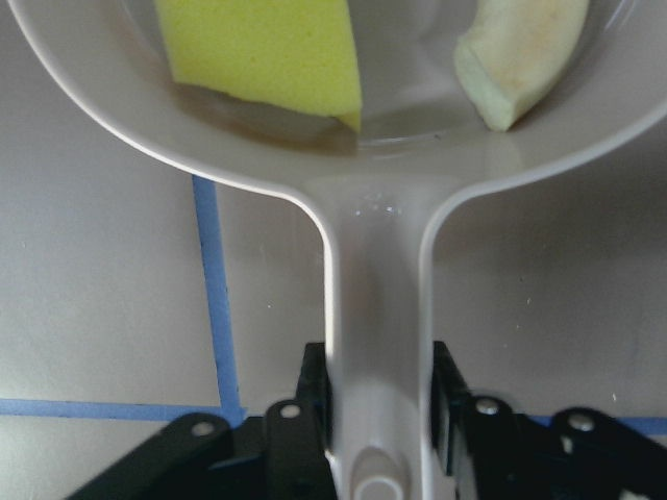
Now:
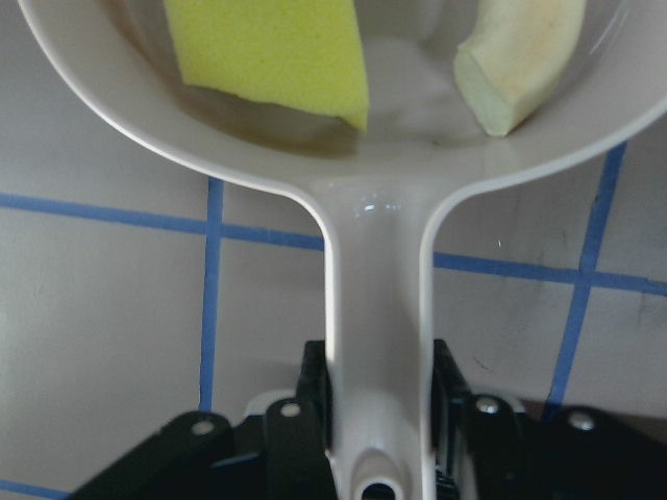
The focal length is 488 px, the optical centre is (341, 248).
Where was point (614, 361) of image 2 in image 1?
out of view
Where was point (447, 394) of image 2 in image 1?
on the gripper
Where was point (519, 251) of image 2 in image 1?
[642, 405]
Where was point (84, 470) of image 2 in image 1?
out of view
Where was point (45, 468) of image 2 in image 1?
out of view
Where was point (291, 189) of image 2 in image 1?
moved
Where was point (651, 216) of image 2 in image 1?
out of view
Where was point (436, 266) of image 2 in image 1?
hidden
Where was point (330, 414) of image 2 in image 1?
moved
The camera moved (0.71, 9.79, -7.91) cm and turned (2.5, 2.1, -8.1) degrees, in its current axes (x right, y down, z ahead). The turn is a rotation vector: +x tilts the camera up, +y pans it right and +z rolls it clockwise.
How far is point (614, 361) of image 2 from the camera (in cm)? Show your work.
Match in image 1: out of view, so can't triangulate
Depth: about 31.3 cm
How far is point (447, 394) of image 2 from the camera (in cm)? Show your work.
Match in image 1: it moves with the camera, so can't triangulate
Depth: about 12.2 cm
